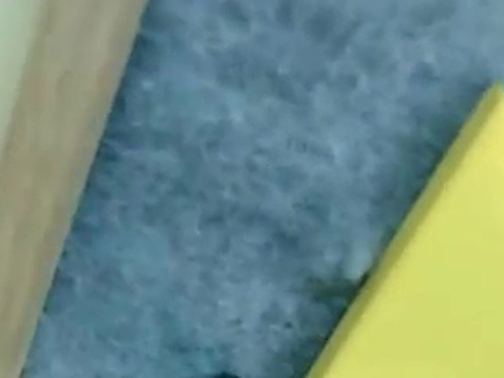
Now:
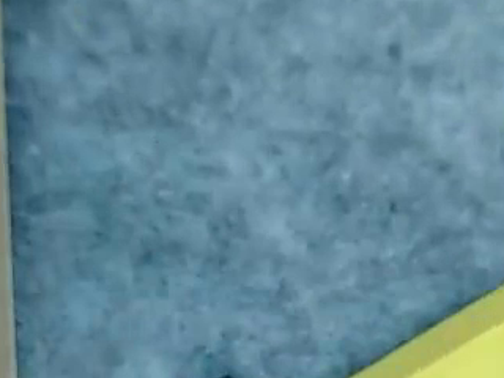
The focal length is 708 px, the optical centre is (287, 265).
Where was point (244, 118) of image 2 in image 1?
[359, 110]
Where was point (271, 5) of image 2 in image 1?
[421, 12]
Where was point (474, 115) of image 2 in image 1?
out of view
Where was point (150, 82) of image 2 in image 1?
[283, 51]
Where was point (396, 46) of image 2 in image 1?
out of view
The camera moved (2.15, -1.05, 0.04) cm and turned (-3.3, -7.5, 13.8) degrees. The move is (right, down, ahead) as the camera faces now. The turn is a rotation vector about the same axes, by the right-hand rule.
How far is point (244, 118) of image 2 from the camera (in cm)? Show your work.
Match in image 1: (359, 110)
Lens distortion: small
With the camera's turn undone = (359, 110) rotated by (3.3, 7.5, -13.8) degrees = (410, 39)
Parallax in x = 410 - 244 = 166 px
Pixels from centre = 410 - 287 = 123 px
Depth = (focal length * move right - pixels from centre * move ahead) / parallax = (708 * 2.15 - 123 * 0.04) / 166 = (1522.2 - 4.92) / 166 = 1517.28 / 166 = 9.1 cm
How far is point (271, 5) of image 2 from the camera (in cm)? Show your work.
Match in image 1: (421, 12)
Lens distortion: small
With the camera's turn undone = (421, 12) rotated by (3.3, 7.5, -13.8) degrees = (450, -80)
Parallax in x = 450 - 271 = 179 px
Pixels from centre = 450 - 287 = 163 px
Depth = (focal length * move right - pixels from centre * move ahead) / parallax = (708 * 2.15 - 163 * 0.04) / 179 = (1522.2 - 6.52) / 179 = 1515.68 / 179 = 8.5 cm
